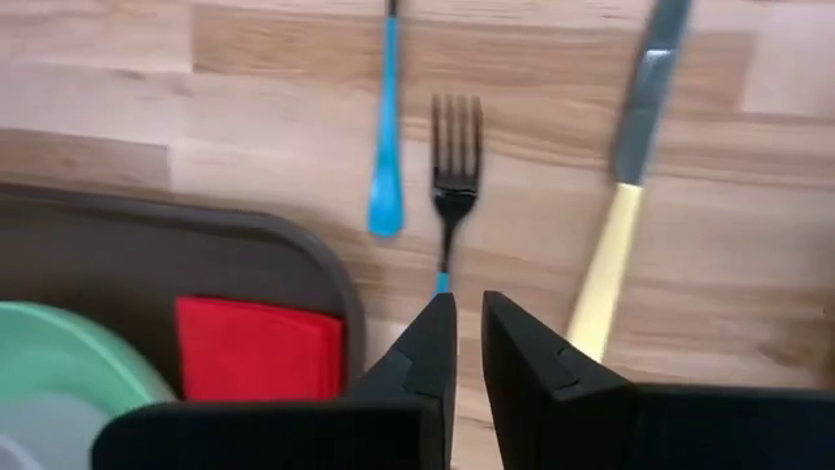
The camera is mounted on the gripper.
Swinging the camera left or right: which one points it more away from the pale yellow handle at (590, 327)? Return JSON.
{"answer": "left"}
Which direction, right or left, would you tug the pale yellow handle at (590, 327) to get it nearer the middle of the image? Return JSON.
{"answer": "left"}
